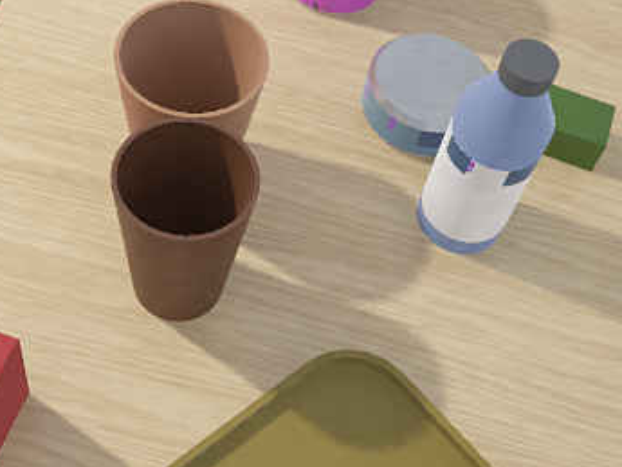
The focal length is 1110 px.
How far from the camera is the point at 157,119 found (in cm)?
61.4

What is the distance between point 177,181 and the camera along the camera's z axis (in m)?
0.64

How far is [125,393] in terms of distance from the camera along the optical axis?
2.068 feet

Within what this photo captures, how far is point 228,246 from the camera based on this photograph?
1.917ft

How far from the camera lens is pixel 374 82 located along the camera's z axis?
2.404ft

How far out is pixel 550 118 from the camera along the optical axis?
2.043 ft

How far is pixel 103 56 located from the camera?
756mm

